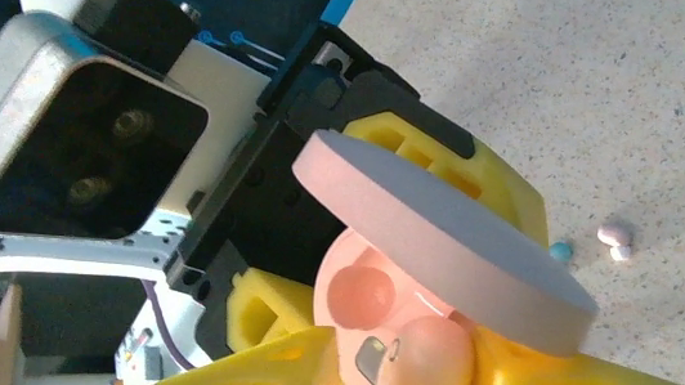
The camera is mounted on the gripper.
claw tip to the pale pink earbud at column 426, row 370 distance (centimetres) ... 1.3
